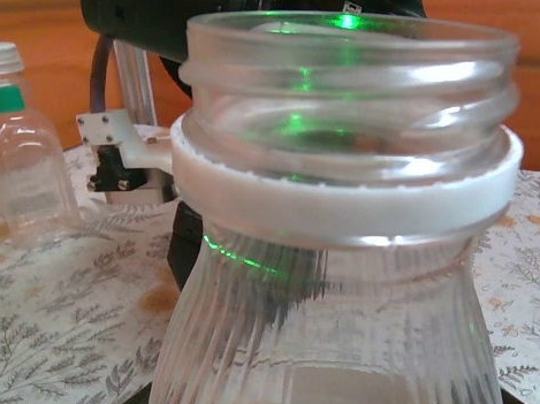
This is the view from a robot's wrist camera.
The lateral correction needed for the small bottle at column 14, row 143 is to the left.
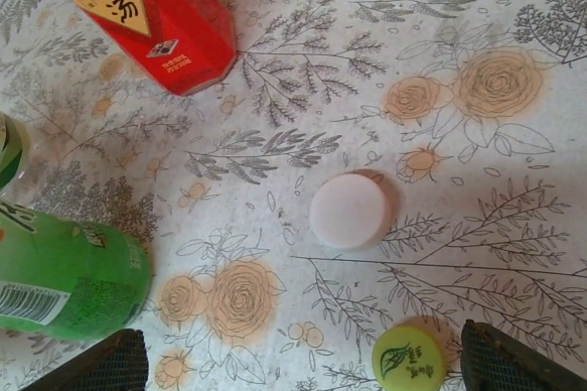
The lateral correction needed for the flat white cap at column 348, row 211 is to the right.
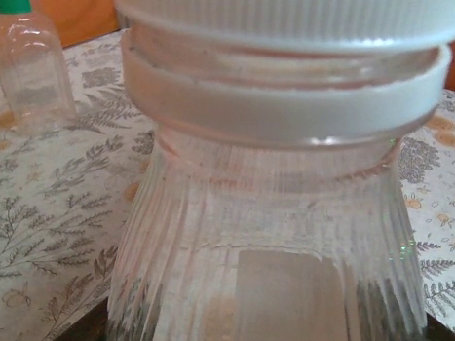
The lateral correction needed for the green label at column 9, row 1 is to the left.
